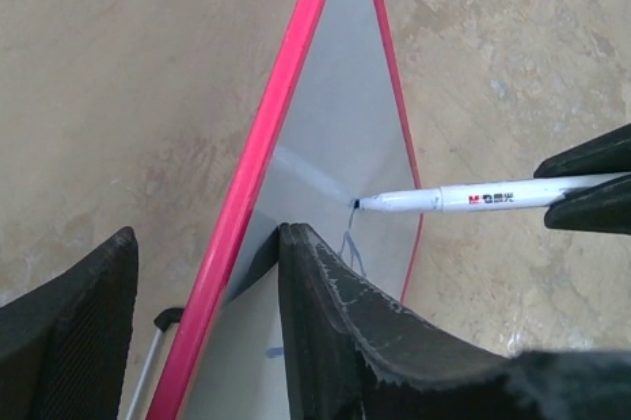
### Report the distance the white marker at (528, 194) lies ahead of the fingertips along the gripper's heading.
About 4 centimetres.

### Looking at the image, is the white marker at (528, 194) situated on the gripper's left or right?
Right.

